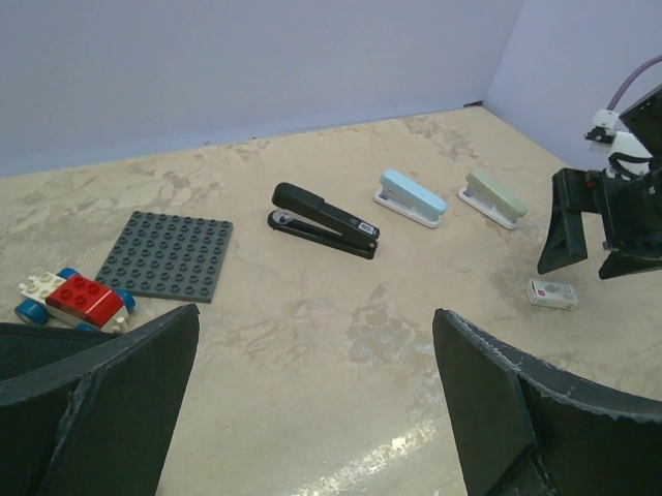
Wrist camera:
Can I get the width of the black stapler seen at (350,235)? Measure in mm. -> 53
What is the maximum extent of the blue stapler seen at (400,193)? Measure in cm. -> 9.9
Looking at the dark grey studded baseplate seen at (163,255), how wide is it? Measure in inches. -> 4.9
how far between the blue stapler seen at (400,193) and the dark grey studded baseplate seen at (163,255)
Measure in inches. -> 12.9
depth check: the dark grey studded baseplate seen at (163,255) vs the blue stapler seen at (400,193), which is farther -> blue stapler
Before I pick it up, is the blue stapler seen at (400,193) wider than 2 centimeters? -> yep
